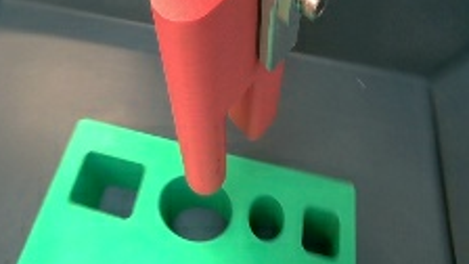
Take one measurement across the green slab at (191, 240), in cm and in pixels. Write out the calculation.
Real span ≈ 23.7 cm
Edge pixels: (28, 240), (354, 240)
Apparent span = 354 - 28 = 326 px
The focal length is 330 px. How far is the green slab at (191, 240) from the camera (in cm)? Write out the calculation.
Distance from the camera = focal length * real span / apparent span = 330 * 23.7 / 326 = 24.0 cm
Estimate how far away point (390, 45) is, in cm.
34.9
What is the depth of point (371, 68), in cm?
36.7
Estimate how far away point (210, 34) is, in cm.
10.6
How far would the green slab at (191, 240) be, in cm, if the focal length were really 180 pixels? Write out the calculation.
Distance from the camera = focal length * real span / apparent span = 180 * 23.7 / 326 = 13.1 cm
